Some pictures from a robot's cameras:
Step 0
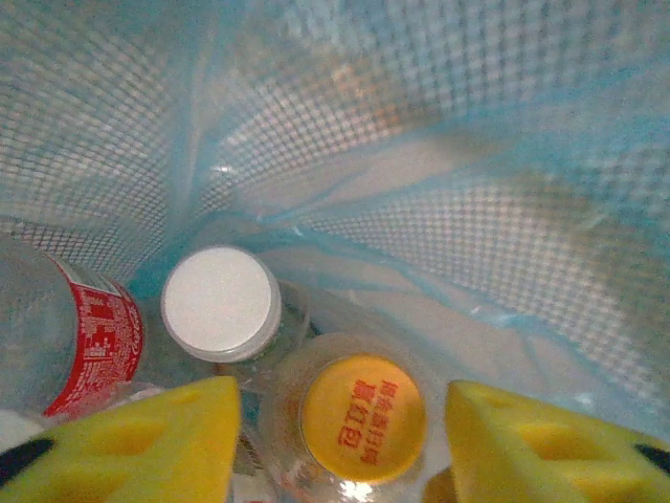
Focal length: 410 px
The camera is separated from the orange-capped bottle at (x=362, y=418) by four inches.
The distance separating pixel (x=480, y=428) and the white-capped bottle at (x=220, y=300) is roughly four inches.
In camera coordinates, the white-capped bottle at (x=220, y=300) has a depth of five inches.
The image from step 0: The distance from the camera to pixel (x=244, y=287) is five inches.
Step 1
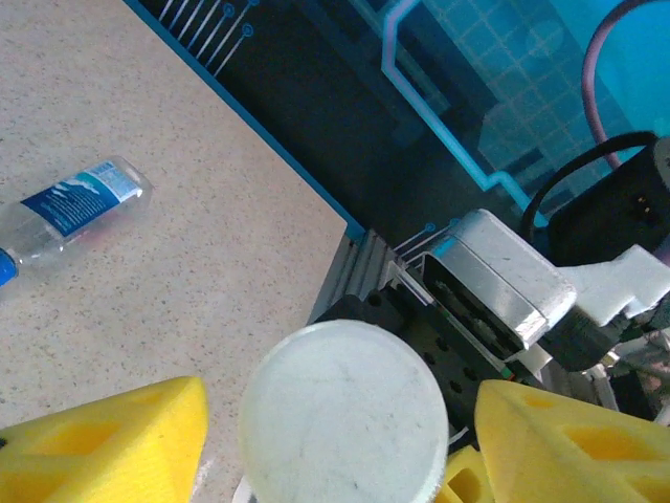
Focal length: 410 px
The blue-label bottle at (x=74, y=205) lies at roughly thirteen inches from the camera.
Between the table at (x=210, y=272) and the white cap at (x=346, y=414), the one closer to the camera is the white cap.
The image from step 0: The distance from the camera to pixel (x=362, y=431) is four inches.
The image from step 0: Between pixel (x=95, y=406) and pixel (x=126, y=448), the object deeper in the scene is pixel (x=95, y=406).
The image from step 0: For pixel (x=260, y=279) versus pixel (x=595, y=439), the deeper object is pixel (x=260, y=279).
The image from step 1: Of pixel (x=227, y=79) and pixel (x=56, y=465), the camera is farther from pixel (x=227, y=79).
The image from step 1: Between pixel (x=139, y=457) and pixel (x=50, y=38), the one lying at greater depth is pixel (x=50, y=38).
